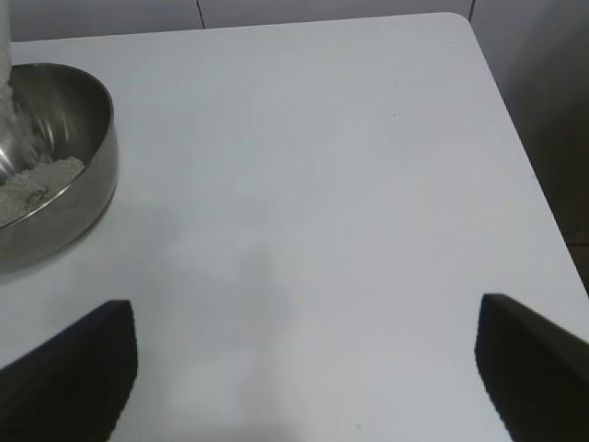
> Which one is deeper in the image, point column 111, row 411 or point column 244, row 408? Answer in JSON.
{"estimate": "point column 244, row 408"}
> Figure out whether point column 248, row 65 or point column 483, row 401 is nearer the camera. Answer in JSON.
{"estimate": "point column 483, row 401"}
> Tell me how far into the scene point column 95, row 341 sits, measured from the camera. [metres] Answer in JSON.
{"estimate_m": 0.100}
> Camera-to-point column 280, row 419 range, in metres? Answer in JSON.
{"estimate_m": 0.299}
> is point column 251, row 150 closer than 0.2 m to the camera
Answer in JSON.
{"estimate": false}
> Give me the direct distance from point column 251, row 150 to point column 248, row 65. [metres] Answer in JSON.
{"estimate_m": 0.137}
